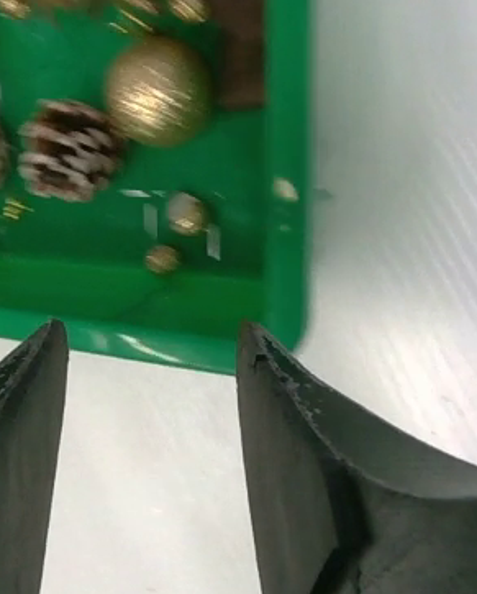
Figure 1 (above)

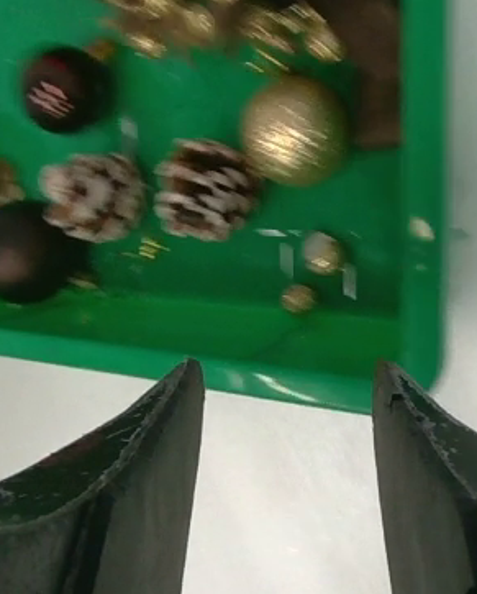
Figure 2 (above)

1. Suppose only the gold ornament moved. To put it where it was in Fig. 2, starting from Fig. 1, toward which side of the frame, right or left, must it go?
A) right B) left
A) right
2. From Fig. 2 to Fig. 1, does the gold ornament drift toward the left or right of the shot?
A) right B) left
B) left
